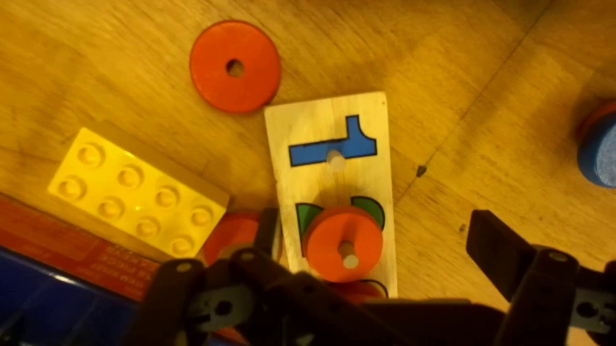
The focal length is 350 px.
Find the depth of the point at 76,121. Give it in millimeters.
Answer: 148 millimeters
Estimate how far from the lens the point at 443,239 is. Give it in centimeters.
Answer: 18.7 centimeters
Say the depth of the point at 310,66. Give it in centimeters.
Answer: 15.2 centimeters
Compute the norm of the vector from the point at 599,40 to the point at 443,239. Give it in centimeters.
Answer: 11.8 centimeters
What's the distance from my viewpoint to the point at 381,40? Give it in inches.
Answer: 6.0 inches
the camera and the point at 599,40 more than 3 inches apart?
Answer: yes
